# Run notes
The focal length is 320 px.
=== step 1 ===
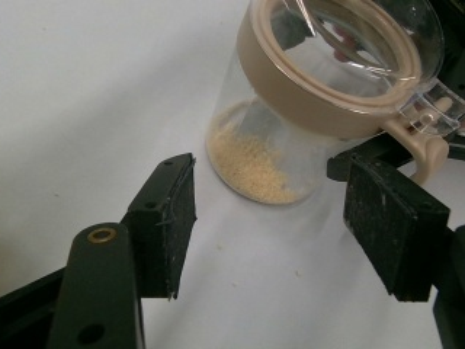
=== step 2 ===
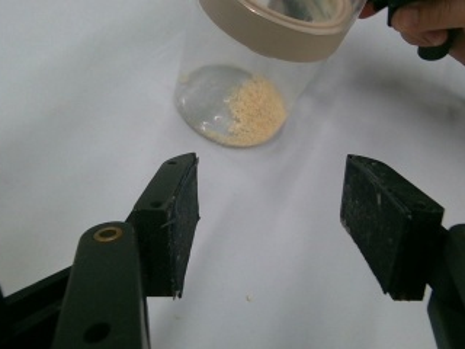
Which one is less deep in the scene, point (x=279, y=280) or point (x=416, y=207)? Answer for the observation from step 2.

Point (x=416, y=207)

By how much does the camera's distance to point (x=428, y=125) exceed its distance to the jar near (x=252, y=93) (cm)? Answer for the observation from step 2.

~11.2 centimeters

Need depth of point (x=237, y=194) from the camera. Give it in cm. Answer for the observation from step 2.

~19.3 centimeters

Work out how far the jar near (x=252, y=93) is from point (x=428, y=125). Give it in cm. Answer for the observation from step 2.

~20.3 centimeters

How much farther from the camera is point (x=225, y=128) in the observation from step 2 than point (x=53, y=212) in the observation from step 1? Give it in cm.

3.7 centimeters

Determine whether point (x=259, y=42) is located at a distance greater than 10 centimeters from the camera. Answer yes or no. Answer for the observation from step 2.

Yes

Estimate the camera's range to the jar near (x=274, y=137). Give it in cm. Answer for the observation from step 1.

~15.2 centimeters

